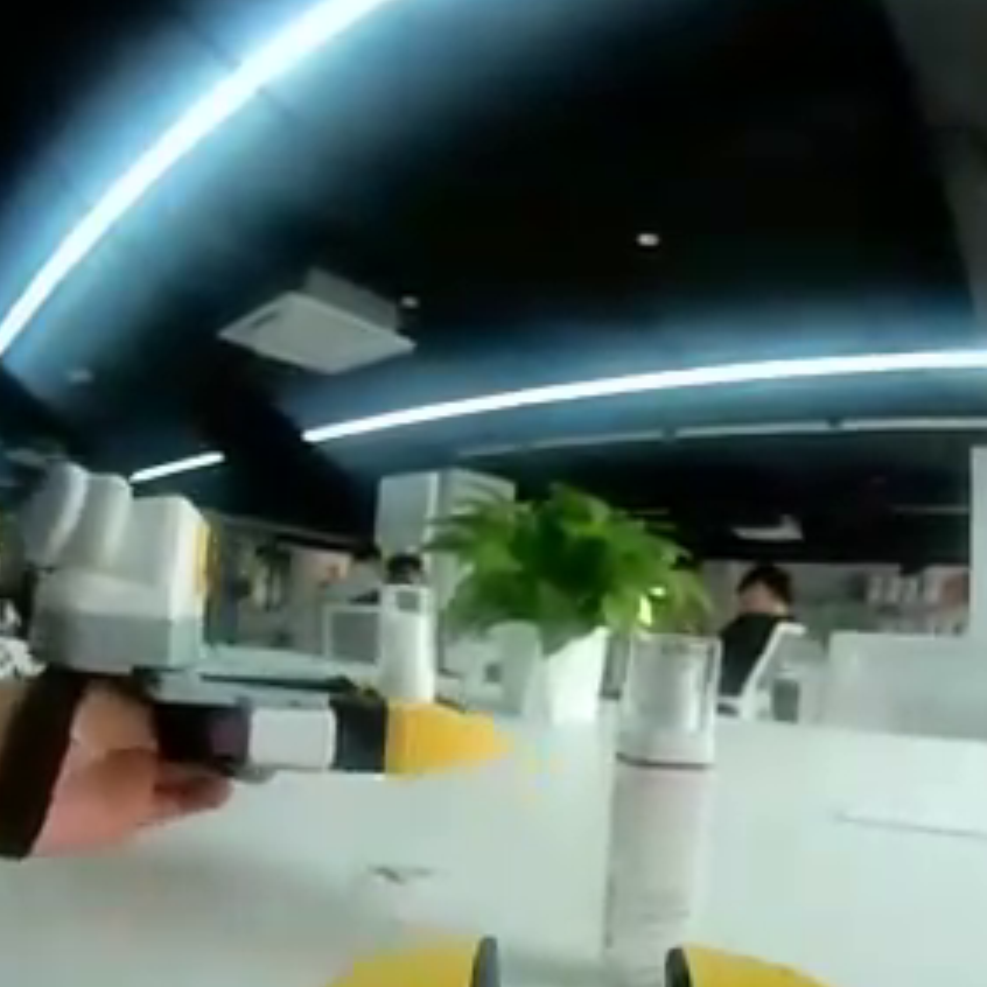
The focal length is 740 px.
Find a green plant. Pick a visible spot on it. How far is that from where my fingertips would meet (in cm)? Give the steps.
Where the fingertips would meet: at (669, 897), depth ≈ 12.8 cm
Green plant: at (572, 568), depth ≈ 93.8 cm
Ahead = object depth - fingertip depth = 93.8 - 12.8 = 81.0 cm
Right of the fingertips ≈ -5.7 cm
Down from the fingertips ≈ -8.9 cm
Straight-line distance = √(ahead² + right² + down²) = √(81.0² + (-5.7)² + (-8.9)²) = 81.7 cm
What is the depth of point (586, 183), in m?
2.78
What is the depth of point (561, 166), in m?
2.67
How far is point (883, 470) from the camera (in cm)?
543.6
